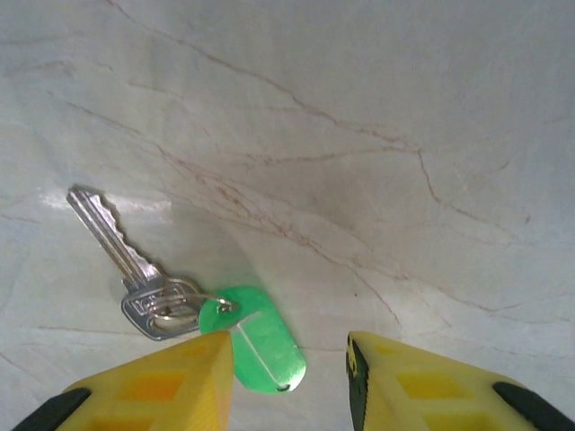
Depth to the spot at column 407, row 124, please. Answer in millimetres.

85

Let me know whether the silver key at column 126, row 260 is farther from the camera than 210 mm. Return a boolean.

False

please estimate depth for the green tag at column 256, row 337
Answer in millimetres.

104

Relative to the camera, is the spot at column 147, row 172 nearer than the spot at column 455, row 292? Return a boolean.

True

